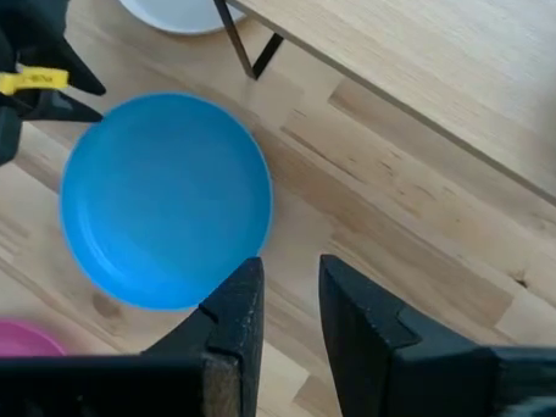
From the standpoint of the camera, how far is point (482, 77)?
0.759 feet

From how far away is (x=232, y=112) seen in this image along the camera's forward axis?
1.261 feet

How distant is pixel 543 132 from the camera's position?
0.755 ft

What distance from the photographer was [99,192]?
0.37 metres

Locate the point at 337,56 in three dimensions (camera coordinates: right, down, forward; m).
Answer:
(0.034, -0.090, 0.235)

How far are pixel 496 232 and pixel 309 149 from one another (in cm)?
19.0

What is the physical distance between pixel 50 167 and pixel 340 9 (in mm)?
321

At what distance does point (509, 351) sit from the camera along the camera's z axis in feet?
0.13

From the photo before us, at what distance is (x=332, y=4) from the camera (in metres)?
0.23

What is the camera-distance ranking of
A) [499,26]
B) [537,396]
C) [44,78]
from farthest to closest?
[44,78], [499,26], [537,396]

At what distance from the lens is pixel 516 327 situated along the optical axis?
374 mm

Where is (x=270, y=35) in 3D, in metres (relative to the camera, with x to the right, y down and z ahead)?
(-0.008, -0.169, 0.384)

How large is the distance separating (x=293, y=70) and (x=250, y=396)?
14.01 inches

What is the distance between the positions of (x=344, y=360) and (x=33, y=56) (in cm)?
33.0

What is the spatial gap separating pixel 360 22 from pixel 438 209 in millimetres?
207

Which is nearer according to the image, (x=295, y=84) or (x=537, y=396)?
(x=537, y=396)

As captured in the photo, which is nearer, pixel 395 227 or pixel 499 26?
pixel 499 26

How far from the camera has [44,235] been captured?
389 millimetres

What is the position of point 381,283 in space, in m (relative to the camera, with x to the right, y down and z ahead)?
(0.096, 0.071, 0.378)

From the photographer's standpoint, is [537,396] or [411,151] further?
[411,151]

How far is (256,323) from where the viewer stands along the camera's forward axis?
0.246ft

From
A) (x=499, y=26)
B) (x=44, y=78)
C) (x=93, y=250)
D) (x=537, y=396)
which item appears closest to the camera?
(x=537, y=396)

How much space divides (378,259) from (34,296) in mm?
346
